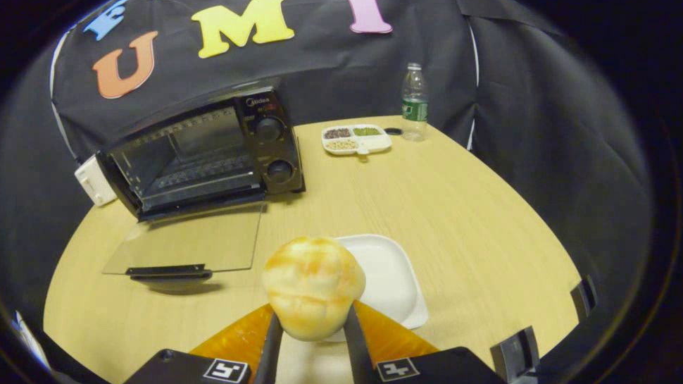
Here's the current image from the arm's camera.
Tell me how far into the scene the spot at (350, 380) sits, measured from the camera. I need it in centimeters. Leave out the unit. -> 13.3
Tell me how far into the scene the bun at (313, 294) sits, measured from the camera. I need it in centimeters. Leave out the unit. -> 11.4
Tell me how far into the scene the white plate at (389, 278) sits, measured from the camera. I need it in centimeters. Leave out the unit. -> 22.9
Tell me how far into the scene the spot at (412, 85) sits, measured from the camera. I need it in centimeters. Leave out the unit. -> 43.3
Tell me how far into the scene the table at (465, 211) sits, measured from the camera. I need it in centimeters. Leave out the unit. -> 31.1
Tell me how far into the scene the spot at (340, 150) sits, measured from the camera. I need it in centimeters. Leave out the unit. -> 45.8
